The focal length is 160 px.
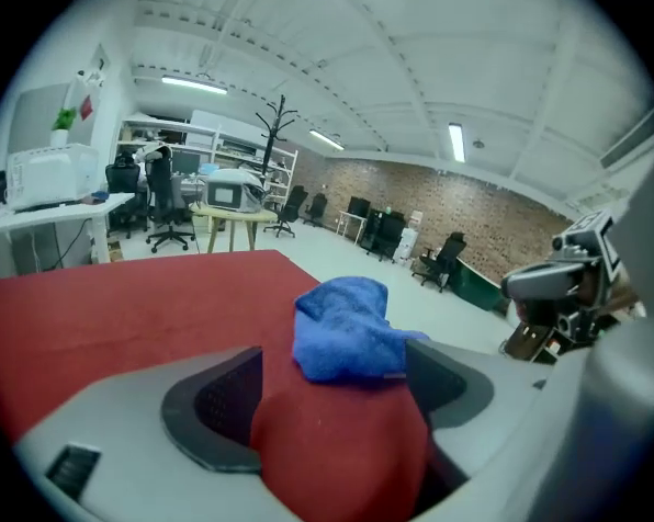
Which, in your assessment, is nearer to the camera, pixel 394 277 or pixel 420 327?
pixel 420 327

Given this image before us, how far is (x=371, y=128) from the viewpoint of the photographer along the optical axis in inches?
127.08

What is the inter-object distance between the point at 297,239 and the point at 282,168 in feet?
6.718

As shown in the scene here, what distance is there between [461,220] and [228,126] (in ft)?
20.402

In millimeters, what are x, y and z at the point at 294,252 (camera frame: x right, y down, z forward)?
(-535, -138, 2717)

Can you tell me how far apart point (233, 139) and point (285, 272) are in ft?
14.247

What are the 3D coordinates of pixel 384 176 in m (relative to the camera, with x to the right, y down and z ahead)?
(1.576, -2.371, 4.173)

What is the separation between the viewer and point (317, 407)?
0.116m

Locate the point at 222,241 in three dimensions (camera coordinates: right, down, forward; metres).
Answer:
(-1.567, -0.294, 2.260)

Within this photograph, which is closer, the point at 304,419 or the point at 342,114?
the point at 304,419

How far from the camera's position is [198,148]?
2.390 metres

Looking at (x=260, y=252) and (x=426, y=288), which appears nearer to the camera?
(x=260, y=252)

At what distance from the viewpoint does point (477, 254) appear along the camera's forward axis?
2900 millimetres

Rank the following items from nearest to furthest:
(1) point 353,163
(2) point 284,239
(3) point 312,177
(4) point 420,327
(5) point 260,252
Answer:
1. (5) point 260,252
2. (4) point 420,327
3. (2) point 284,239
4. (1) point 353,163
5. (3) point 312,177

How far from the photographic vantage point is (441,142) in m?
2.647

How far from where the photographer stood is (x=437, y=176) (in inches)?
130.97

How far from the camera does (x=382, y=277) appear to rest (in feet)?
8.916

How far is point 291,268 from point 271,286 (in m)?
0.086

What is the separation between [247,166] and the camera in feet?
10.926

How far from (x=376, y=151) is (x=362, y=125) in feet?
3.984

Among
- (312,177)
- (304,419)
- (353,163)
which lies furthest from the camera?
(312,177)

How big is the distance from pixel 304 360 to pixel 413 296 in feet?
8.581

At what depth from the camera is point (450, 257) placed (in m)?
2.760
